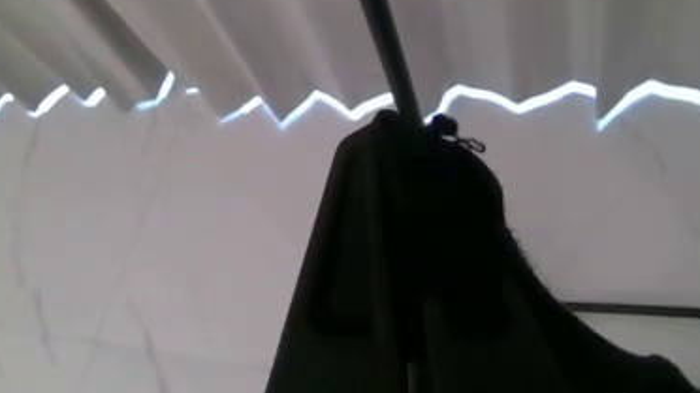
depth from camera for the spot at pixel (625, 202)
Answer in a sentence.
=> The spot at pixel (625, 202) lies at roughly 124.4 centimetres from the camera.
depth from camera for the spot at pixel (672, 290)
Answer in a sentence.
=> The spot at pixel (672, 290) lies at roughly 114.4 centimetres from the camera.
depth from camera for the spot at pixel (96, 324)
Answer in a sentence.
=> The spot at pixel (96, 324) lies at roughly 146.4 centimetres from the camera.
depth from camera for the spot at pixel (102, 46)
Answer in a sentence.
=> The spot at pixel (102, 46) lies at roughly 160.4 centimetres from the camera.
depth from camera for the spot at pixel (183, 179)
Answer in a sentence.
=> The spot at pixel (183, 179) lies at roughly 159.7 centimetres from the camera.
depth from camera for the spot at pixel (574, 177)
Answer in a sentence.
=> The spot at pixel (574, 177) lies at roughly 129.6 centimetres from the camera.
